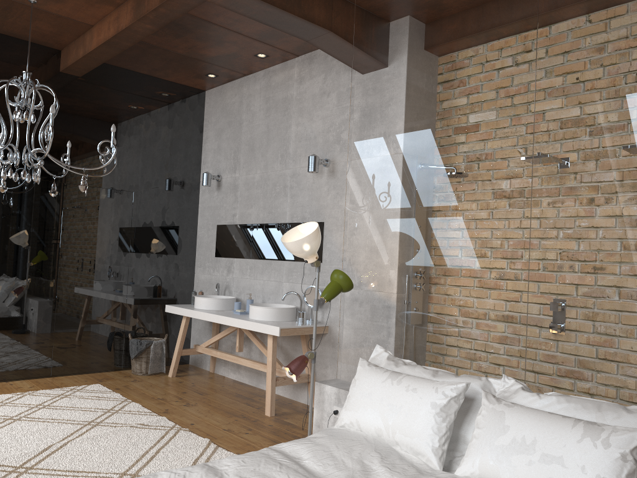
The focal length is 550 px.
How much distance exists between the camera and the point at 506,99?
3.11 m

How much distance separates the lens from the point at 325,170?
512cm

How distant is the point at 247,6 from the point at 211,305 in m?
3.01

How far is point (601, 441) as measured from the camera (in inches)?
84.1

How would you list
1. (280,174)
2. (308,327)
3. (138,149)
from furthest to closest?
(138,149), (280,174), (308,327)

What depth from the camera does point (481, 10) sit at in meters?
3.26

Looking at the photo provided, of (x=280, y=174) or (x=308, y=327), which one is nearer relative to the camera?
(x=308, y=327)

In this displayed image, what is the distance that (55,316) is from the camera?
18.6 ft

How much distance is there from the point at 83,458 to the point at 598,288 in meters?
3.17

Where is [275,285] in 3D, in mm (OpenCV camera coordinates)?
(-436, 474, 5565)

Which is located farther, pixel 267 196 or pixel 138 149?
pixel 138 149

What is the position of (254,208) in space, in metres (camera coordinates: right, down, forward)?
(-0.68, -0.33, 5.91)

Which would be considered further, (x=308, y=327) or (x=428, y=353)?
(x=308, y=327)

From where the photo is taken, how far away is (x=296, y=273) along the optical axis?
533 centimetres

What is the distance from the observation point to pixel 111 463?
3.42 m

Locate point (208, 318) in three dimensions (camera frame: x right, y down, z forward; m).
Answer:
(-1.08, 0.78, 5.39)

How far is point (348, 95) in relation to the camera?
4957 millimetres

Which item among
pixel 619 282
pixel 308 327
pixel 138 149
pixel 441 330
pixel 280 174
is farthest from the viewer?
pixel 138 149

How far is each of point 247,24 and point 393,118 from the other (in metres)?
1.91

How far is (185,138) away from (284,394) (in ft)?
10.8

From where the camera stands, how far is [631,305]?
2.56 m

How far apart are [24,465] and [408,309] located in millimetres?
2517

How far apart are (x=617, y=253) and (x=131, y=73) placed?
5.38m
